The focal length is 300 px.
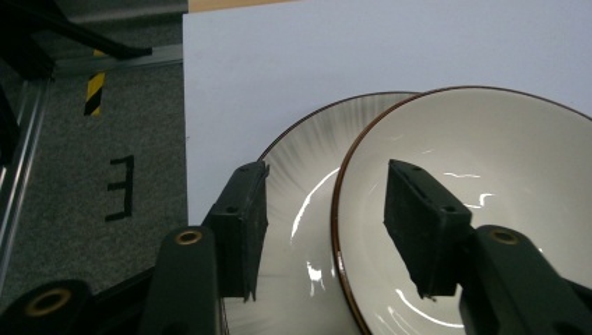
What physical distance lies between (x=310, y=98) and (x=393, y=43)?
83 mm

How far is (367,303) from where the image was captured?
13.7cm

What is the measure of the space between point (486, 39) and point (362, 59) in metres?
0.10

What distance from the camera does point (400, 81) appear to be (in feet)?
0.69

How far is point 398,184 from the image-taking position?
0.302 ft

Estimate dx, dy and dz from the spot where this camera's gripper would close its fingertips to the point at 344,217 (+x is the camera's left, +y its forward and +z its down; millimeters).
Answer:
(-15, 46, 20)

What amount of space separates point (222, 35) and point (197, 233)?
206mm

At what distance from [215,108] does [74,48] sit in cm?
129.0

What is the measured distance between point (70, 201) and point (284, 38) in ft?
2.99

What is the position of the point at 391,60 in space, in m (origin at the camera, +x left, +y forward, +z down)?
(-0.071, 0.220, -0.078)

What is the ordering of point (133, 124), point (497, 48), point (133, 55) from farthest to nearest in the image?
point (133, 55)
point (133, 124)
point (497, 48)

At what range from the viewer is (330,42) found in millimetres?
229

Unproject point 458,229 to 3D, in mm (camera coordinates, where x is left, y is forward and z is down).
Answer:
(-38, 70, 15)

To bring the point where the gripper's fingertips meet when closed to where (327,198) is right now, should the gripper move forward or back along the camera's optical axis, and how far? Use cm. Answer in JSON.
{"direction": "forward", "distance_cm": 5.3}

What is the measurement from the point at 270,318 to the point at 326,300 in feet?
0.09

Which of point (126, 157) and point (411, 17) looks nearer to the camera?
point (411, 17)

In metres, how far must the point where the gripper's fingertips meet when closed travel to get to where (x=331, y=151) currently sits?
0.06

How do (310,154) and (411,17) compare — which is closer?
(310,154)

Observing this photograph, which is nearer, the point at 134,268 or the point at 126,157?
the point at 134,268

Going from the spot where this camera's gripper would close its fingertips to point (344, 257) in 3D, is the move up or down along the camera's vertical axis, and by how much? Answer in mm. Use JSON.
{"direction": "down", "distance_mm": 38}

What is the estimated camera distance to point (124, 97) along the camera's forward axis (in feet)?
3.38

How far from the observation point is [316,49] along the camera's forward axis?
8.91 inches

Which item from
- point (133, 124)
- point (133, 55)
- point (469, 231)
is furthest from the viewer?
point (133, 55)

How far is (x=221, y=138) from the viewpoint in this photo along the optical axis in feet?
0.62

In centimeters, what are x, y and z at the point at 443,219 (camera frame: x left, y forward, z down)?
(-3.4, 7.0, 1.2)

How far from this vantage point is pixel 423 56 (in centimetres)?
22.3

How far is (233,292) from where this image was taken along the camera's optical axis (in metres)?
0.08
